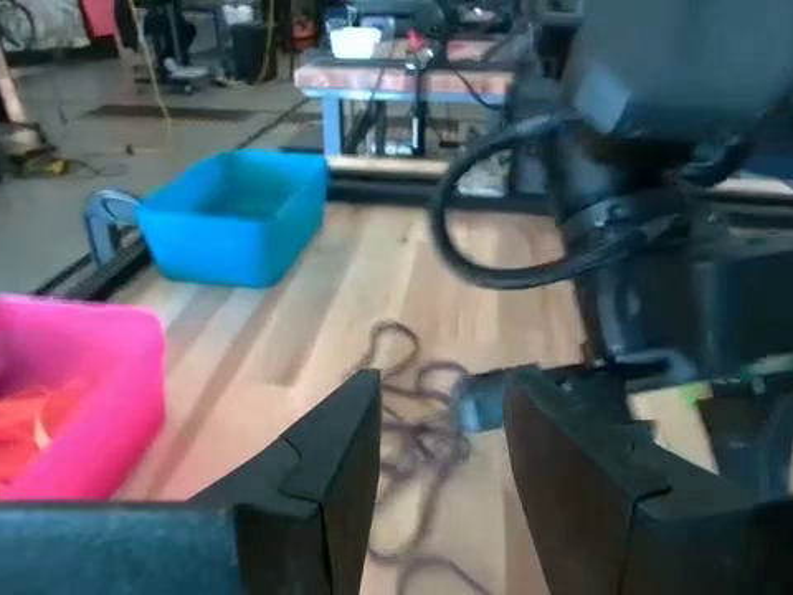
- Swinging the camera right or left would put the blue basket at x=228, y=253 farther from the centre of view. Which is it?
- right
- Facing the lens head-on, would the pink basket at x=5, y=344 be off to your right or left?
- right
